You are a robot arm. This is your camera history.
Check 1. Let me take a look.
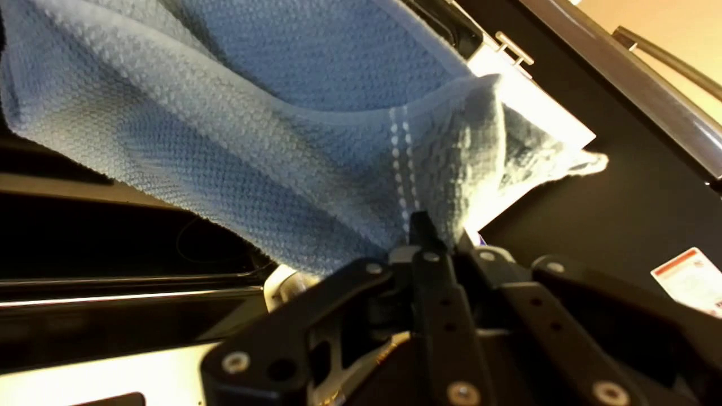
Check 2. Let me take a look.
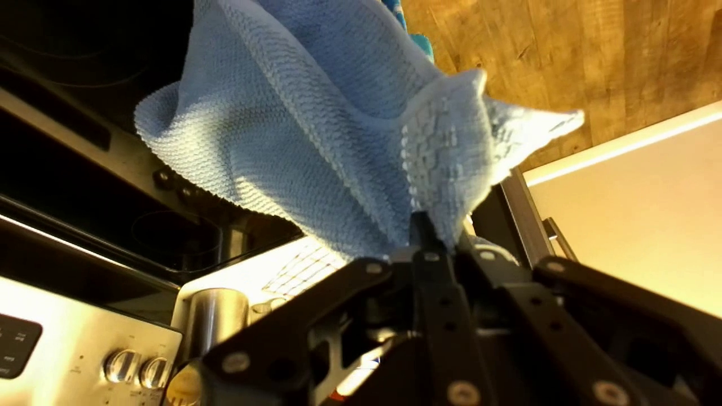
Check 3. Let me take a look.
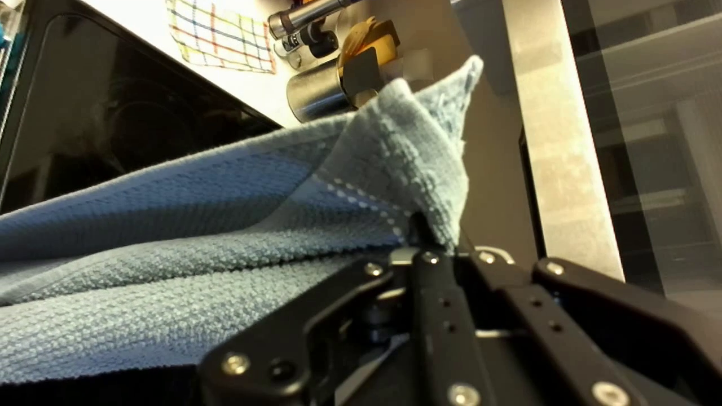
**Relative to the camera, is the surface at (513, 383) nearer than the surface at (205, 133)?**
Yes.

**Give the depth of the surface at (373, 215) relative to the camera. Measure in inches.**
6

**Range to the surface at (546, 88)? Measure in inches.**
17

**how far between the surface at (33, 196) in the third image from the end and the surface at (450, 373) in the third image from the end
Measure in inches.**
26

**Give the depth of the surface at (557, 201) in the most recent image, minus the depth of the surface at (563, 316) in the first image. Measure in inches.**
13

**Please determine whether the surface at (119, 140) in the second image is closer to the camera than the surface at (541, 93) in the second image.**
Yes.

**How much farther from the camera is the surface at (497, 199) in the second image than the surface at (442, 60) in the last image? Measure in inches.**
12

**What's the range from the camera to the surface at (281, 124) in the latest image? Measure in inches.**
40

